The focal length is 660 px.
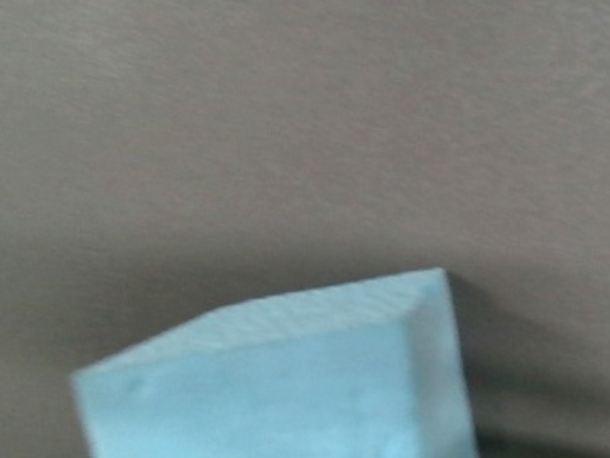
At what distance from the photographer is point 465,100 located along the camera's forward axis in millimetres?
149

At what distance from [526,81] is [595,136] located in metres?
0.02

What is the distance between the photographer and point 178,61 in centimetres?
16.8

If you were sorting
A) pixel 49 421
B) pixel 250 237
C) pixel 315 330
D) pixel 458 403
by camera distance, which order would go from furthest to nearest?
pixel 49 421 > pixel 250 237 > pixel 458 403 > pixel 315 330

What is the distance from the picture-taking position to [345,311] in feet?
0.38

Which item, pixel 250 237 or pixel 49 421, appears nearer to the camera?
pixel 250 237

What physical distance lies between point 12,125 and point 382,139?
9.8 cm

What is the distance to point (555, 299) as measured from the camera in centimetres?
14.6

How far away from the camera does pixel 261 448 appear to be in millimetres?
104

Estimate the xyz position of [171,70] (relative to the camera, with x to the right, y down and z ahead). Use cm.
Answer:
(-3.2, -3.9, 16.9)

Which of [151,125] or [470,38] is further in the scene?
[151,125]

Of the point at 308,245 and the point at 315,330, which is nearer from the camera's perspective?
the point at 315,330

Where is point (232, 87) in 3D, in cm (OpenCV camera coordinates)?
(-1.7, -3.4, 16.5)

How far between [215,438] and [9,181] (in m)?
0.11

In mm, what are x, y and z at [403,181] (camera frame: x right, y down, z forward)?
(23, -11, 154)

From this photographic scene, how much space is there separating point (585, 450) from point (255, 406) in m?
0.09

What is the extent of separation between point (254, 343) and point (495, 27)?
9.2 cm

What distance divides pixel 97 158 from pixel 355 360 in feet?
0.35

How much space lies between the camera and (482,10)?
0.482 feet

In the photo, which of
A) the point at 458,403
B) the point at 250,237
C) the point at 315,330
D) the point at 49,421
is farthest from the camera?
the point at 49,421

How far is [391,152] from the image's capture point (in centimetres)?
15.5

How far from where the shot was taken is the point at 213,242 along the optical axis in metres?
0.17

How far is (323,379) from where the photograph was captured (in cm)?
10.0
